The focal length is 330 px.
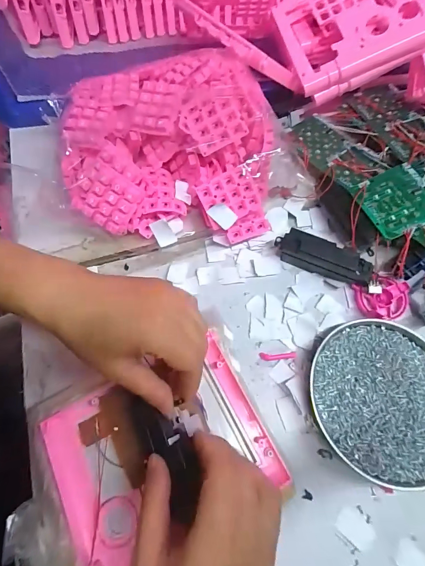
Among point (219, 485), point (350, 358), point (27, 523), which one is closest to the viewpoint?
point (219, 485)

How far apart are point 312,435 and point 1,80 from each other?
54.7cm

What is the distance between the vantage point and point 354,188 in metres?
0.375

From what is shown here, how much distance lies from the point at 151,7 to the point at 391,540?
27.07 inches

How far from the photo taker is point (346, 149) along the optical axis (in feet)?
1.325

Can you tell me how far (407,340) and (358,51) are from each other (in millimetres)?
328

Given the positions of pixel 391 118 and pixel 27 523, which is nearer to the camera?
pixel 27 523

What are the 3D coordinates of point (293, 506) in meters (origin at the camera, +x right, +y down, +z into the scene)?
(0.068, 0.189, 0.315)

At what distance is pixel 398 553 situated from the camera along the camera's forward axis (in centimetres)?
30.6

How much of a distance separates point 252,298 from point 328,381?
0.352 ft

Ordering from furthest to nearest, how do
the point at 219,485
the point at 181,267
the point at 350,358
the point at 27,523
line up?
1. the point at 181,267
2. the point at 350,358
3. the point at 27,523
4. the point at 219,485

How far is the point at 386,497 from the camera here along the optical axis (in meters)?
0.319

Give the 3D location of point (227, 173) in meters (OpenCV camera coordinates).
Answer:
(0.016, -0.118, 0.342)

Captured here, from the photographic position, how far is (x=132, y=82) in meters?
0.341

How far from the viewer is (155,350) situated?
222 millimetres

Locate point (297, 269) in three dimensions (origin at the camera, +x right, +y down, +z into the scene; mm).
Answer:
(96, -18, 385)

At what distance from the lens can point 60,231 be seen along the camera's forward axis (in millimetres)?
377

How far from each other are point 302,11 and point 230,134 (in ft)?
0.794

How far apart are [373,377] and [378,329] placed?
0.153 feet

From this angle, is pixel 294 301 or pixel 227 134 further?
pixel 294 301

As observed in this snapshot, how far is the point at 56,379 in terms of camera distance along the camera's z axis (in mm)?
335

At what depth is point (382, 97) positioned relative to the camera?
435mm

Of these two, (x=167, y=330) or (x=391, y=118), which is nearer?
(x=167, y=330)
